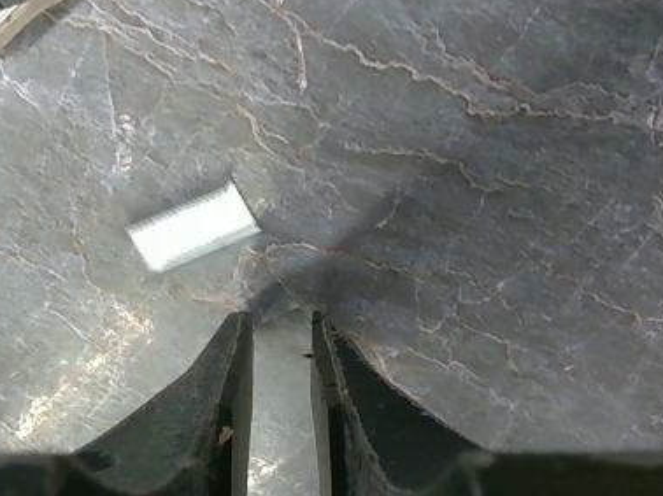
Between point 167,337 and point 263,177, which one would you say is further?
point 167,337

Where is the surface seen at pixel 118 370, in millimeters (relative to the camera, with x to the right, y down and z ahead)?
(-53, 30, 166)

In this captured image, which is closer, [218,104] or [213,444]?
[213,444]

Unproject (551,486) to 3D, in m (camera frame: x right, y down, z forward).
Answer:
(0.011, 0.012, 0.034)

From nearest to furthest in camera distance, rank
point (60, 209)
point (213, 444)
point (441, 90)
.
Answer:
point (213, 444) → point (441, 90) → point (60, 209)

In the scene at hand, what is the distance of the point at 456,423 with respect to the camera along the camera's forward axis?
0.16 m

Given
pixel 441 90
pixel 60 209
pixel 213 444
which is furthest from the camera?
pixel 60 209

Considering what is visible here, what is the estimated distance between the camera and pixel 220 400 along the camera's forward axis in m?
0.10

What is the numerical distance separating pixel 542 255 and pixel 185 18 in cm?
8.2

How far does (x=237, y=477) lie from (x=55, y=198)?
2.87 inches

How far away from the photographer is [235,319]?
0.14 m

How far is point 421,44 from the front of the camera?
12.0 centimetres

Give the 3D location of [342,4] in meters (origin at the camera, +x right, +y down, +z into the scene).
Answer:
(0.002, -0.042, 0.117)

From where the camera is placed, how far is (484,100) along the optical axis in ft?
0.41

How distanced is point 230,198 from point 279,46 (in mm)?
33

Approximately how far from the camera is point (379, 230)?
139 millimetres

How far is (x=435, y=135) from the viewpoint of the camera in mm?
128

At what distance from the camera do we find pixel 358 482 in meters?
0.07

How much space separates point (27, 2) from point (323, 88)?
0.06 m

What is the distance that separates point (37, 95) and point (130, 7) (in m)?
0.03

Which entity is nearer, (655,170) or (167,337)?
(655,170)

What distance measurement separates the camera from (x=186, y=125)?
132 millimetres
